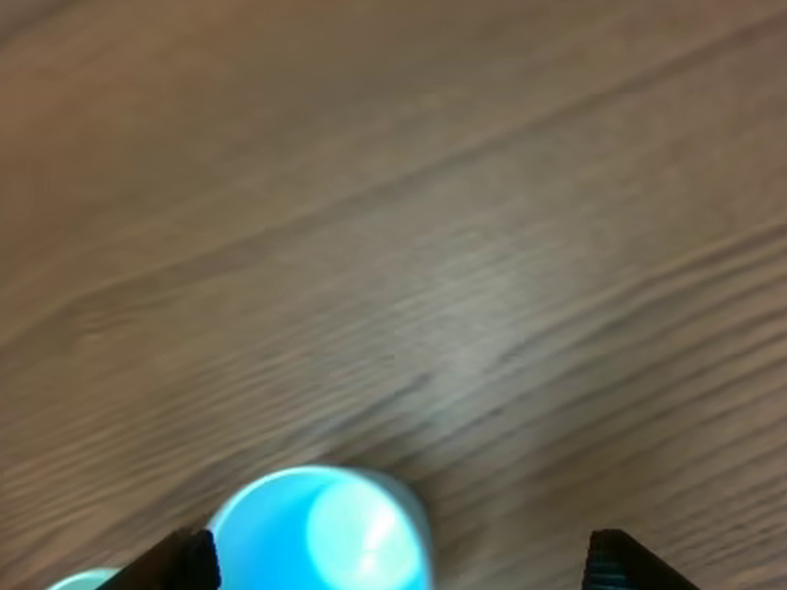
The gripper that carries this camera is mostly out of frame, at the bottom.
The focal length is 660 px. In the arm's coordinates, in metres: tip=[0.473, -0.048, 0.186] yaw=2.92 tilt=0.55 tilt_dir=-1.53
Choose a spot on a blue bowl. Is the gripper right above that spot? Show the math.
Blue bowl: at (320, 532)
Spot straight below the gripper: (461, 452)
Error right in the picture ≈ -0.053 m
Error up in the picture ≈ -0.028 m
Picture right, in the arm's axes = (cos(yaw), sin(yaw)) = (cos(2.92), sin(2.92)) = (-0.976, 0.220)
Picture up, in the arm's axes = (-sin(yaw), cos(yaw)) = (-0.220, -0.976)
Move = error right × picture right + error up × picture up = -0.053 × (-0.976, 0.220) + (-0.028) × (-0.220, -0.976) = (0.058, 0.016) m
New position = tip + move = (0.473, -0.048) + (0.058, 0.016) = (0.531, -0.032) m
Length of the move = √(0.058² + 0.016²) = 0.060 m
Lined up (within 0.02 m)? 0.060 ≥ 0.02, so no
